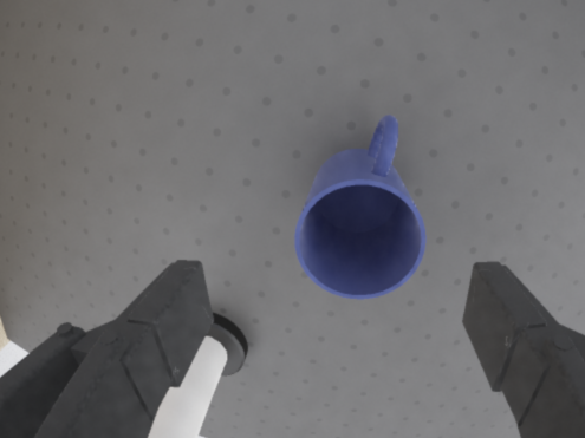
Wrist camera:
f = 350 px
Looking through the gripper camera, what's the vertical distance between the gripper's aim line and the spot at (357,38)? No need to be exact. Go 4 inches up.
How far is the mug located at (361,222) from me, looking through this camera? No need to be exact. Somewhere near 13 inches.
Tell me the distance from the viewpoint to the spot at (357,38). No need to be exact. It's roughly 10 inches from the lens.
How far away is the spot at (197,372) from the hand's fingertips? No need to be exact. The spot at (197,372) is 11 inches away.
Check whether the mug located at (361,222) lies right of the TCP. Yes
